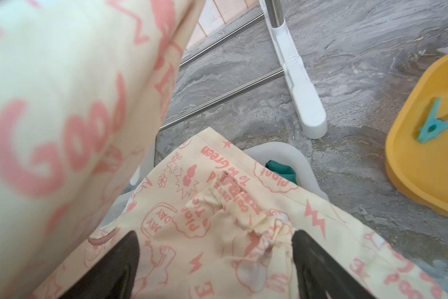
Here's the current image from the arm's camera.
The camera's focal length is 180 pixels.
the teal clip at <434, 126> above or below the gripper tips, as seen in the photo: above
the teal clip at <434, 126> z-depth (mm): 218
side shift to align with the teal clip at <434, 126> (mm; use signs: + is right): +257
